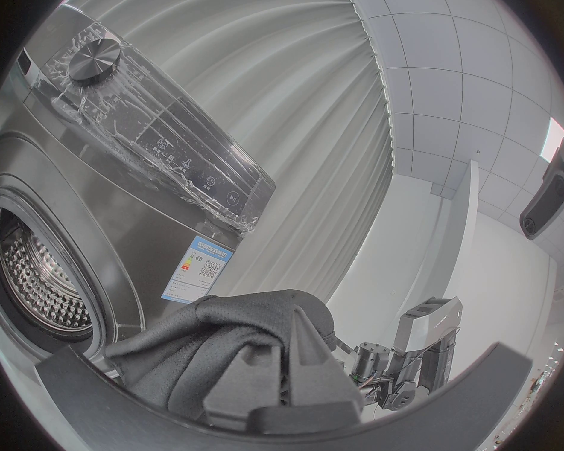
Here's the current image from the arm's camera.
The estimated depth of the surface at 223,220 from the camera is 19.5 centimetres.
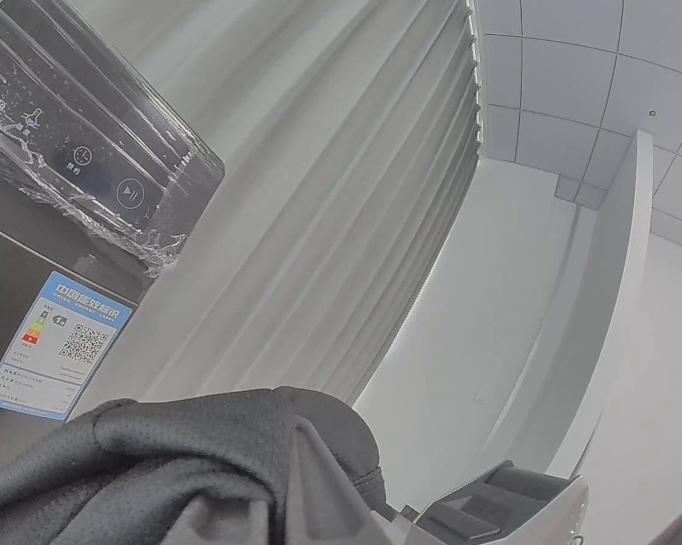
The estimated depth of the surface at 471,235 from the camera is 262.3 centimetres.
